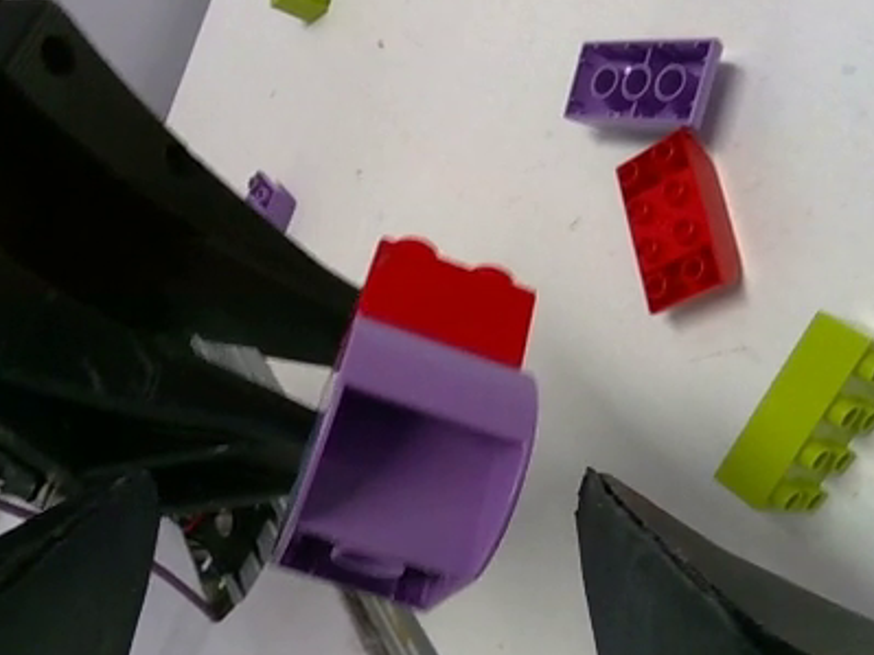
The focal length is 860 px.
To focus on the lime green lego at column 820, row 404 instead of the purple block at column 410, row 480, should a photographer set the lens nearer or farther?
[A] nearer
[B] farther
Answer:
[B]
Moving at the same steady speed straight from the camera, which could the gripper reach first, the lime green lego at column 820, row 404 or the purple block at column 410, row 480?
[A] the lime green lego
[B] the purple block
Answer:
[B]
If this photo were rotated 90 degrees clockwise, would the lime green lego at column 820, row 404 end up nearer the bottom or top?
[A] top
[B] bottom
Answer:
[B]
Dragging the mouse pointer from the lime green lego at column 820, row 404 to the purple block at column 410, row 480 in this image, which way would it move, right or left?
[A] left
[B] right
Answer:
[A]
